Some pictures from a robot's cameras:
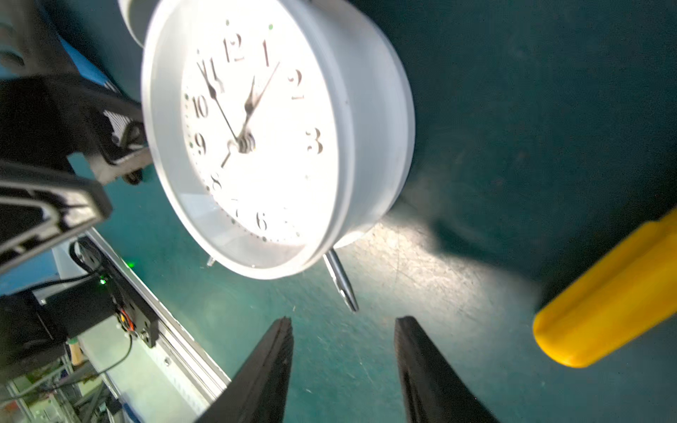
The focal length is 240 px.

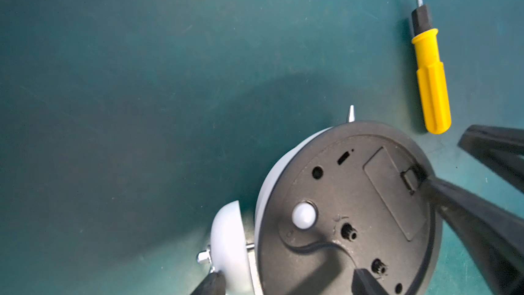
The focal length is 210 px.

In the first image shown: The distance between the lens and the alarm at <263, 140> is 8.9 centimetres.
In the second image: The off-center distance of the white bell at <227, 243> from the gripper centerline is 3.1 centimetres to the left.
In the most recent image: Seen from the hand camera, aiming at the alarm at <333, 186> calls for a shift up.
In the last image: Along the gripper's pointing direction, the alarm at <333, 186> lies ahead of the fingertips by 2.3 centimetres.
